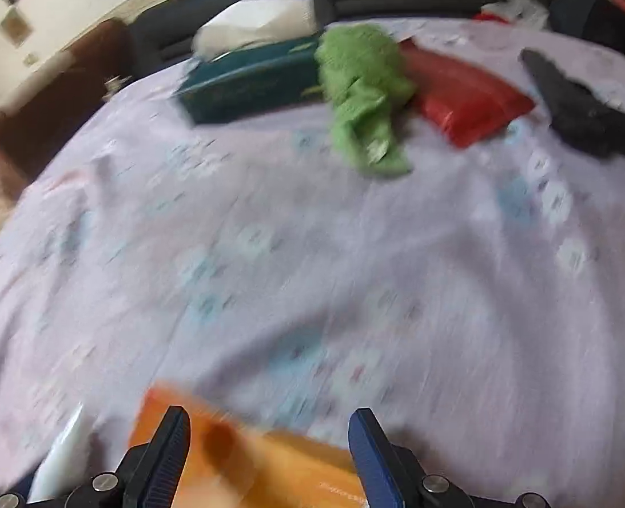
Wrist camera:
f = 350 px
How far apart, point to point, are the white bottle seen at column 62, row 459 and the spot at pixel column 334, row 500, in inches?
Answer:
I get 5.7 in.
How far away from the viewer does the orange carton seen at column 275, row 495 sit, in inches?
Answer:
3.5 in.
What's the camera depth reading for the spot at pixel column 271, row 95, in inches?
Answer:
Estimated at 11.0 in.
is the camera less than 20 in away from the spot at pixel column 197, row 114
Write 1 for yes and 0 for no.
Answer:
1
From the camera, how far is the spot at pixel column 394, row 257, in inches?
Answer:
I'd say 6.7 in.
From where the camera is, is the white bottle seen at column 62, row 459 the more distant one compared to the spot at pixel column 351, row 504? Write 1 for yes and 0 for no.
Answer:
1
